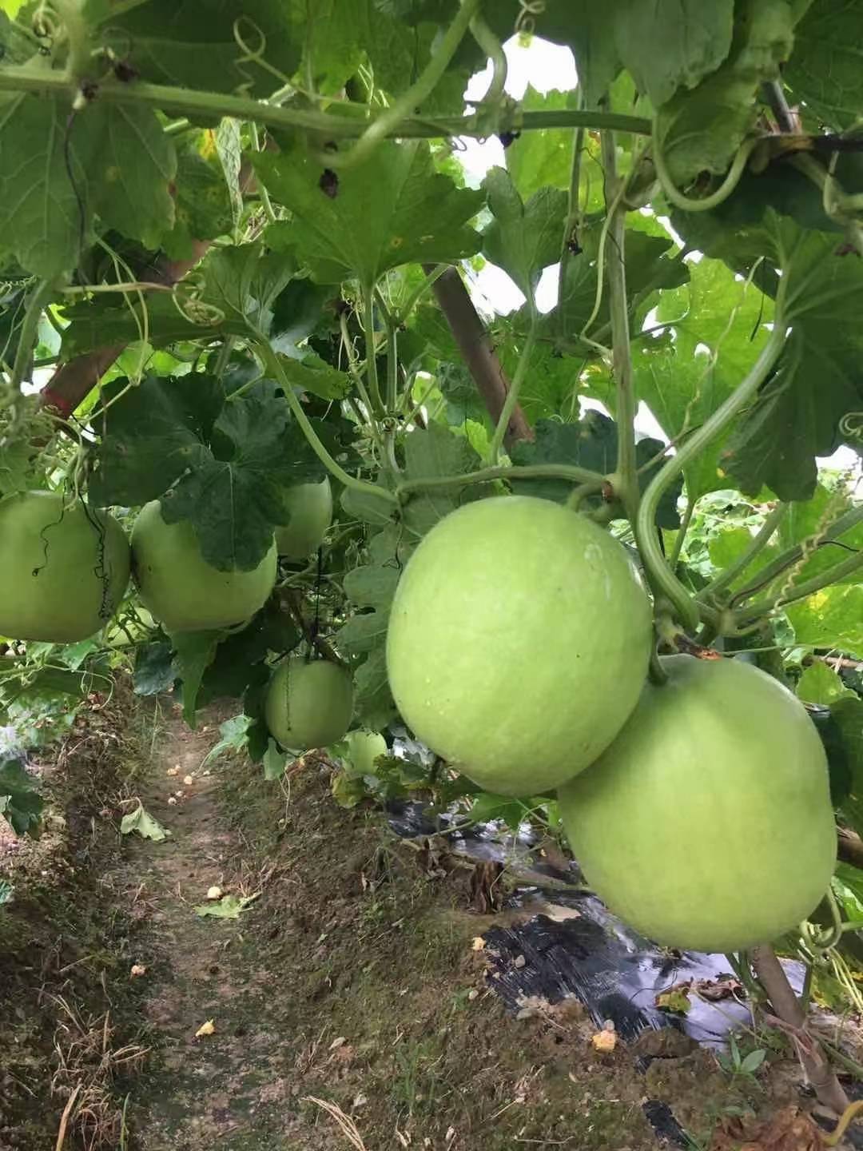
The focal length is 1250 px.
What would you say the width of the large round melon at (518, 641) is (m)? 0.169 meters
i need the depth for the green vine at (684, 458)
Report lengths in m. 0.858 meters
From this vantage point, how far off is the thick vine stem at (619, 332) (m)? 0.900 meters
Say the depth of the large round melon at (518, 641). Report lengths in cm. 78.9 centimeters
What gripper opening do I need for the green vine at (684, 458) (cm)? 1.1 centimeters
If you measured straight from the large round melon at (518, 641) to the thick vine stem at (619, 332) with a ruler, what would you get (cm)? 25.6 centimeters
